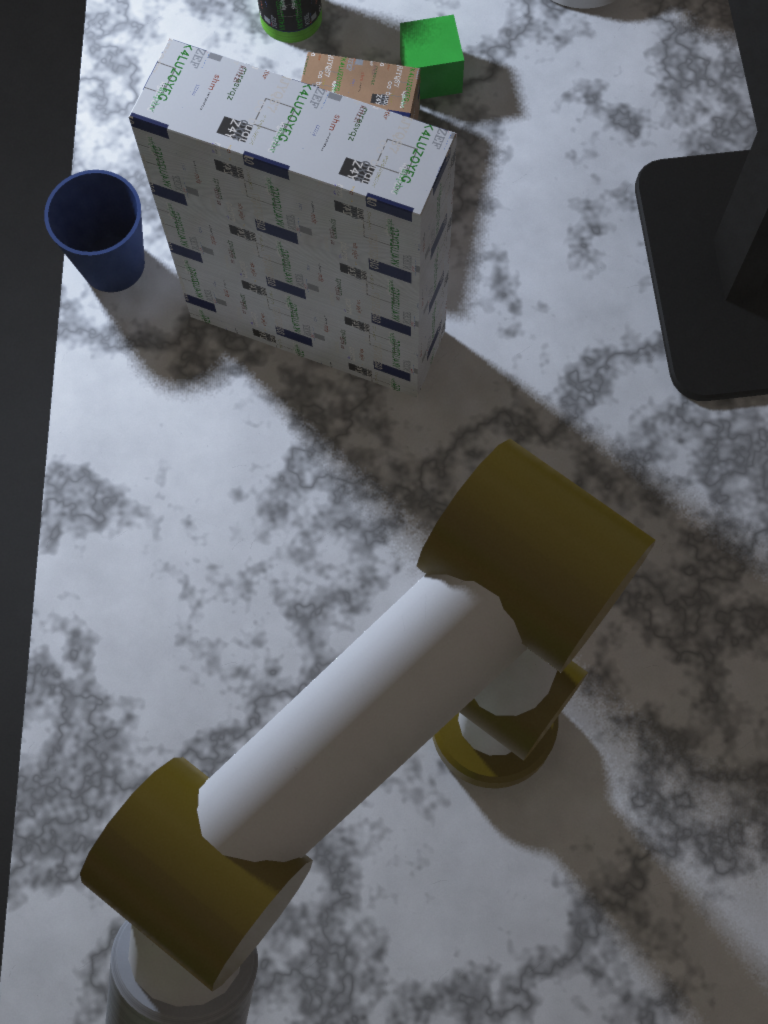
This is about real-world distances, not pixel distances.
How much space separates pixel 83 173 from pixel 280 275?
20.7 centimetres

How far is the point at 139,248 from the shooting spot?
1.179 m

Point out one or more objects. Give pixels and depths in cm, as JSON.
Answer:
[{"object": "box", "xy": [301, 213], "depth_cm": 96.8}]

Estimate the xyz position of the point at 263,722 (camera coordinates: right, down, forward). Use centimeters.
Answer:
(-9.0, 15.8, 110.4)

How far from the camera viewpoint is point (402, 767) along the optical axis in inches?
42.99

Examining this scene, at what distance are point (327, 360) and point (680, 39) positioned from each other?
1.428 feet

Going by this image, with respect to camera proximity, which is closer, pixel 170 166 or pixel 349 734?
pixel 349 734

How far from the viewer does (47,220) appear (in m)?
1.145

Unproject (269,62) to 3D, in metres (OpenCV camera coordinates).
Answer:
(-0.100, -0.393, 1.288)

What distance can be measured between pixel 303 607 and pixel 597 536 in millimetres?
552

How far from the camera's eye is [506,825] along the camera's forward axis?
1078mm

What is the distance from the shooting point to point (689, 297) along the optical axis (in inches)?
47.22

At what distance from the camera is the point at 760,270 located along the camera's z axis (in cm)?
115.4

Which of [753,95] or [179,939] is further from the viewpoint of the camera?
[753,95]

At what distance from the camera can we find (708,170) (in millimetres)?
1236

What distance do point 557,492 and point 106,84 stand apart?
82.3 centimetres

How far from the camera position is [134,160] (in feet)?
4.129
